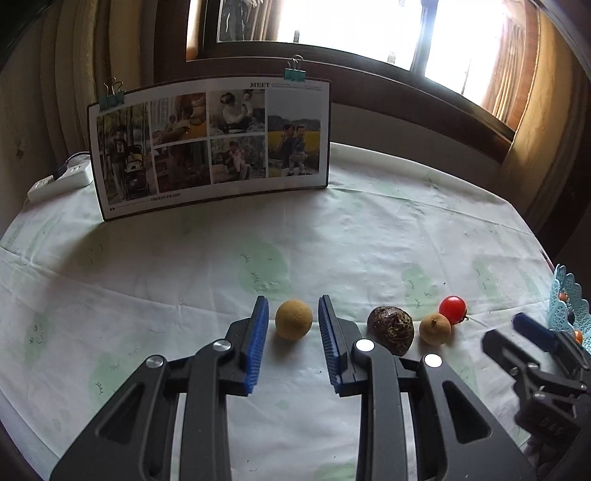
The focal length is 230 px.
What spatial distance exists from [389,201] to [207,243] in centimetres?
23.7

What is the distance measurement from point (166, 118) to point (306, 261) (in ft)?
0.678

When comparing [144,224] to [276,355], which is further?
[144,224]

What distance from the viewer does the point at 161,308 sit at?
0.493 ft

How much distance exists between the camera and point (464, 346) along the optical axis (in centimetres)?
14.9

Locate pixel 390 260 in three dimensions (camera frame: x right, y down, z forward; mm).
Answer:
(98, 16, 215)

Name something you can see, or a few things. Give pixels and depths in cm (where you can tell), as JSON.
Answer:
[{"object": "tan round fruit", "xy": [293, 319], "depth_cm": 14.2}, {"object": "photo board", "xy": [211, 147], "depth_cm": 22.0}, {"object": "white power strip", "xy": [59, 181]}, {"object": "blue lace basket", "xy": [567, 307]}, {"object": "red tomato", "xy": [452, 308], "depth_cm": 15.8}, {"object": "dark brown wrinkled fruit", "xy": [391, 329], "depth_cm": 14.0}]

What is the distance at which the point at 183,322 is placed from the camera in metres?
0.147

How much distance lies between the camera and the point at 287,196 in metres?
0.268

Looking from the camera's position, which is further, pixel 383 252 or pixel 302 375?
pixel 383 252

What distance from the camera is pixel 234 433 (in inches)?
3.89

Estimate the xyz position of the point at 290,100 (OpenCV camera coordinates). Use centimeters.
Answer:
(-0.2, -16.4, 22.3)

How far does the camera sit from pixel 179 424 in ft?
0.309

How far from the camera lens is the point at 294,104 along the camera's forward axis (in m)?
0.227

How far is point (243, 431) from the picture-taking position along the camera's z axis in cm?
10.0

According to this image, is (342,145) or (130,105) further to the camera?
(342,145)

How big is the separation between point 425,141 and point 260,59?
0.553 metres

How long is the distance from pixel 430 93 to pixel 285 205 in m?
0.741
